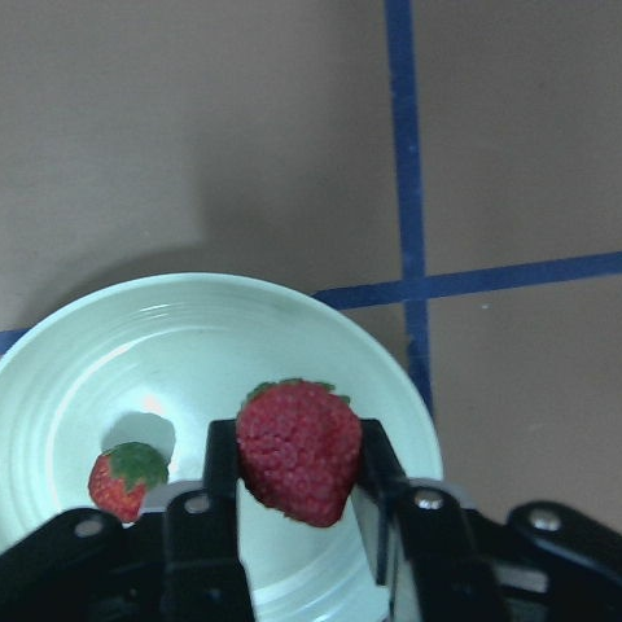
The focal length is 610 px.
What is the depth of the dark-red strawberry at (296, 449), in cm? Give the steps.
True span ≈ 3.3 cm
Opposite edges: (285, 514), (308, 381)
Span in pixels = √((308 - 285)² + (514 - 381)²) = 135 px
Depth = focal length · true span / span in pixels = 610 · 3.3 / 135 = 14.9 cm
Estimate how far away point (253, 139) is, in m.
0.231
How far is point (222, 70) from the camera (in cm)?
22.3
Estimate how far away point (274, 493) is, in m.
0.141
